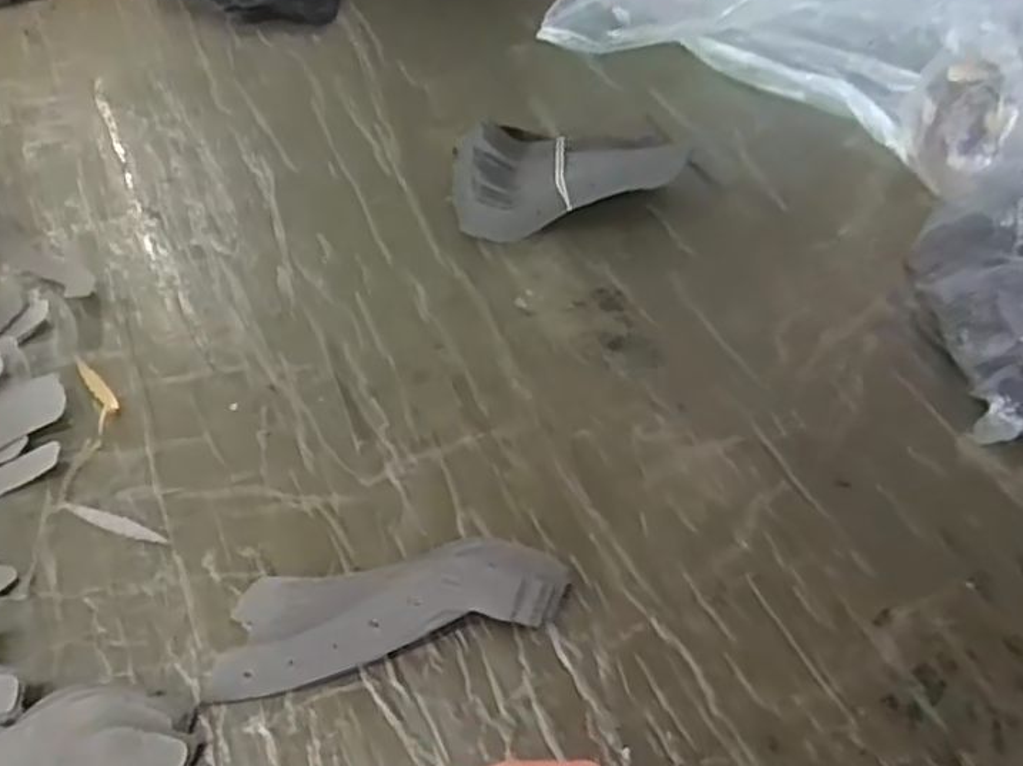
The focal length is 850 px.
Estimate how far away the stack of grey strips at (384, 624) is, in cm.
45.2
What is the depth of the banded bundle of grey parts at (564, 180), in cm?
66.7
